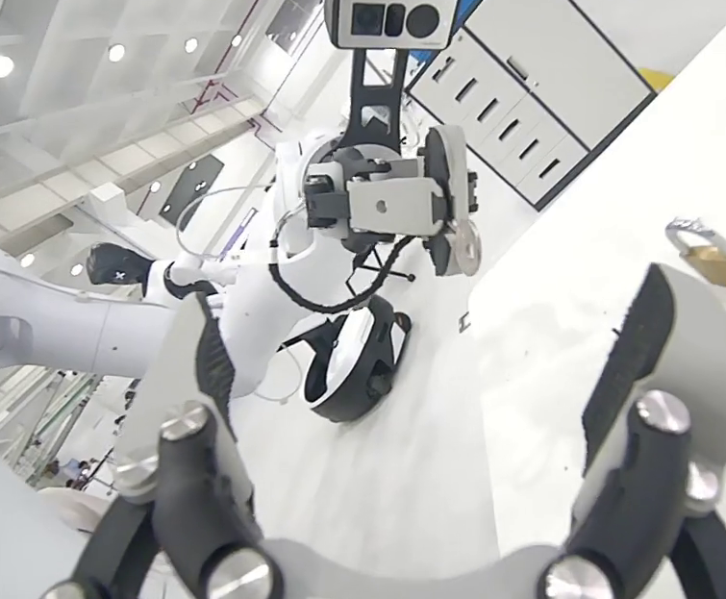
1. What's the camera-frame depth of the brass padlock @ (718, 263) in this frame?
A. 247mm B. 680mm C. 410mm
A
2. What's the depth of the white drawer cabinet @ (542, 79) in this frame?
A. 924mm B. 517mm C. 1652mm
C
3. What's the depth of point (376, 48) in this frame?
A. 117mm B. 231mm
B
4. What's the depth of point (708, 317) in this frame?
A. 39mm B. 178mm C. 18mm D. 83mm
D
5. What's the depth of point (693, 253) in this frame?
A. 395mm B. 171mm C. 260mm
C
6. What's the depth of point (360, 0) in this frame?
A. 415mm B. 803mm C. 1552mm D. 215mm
D
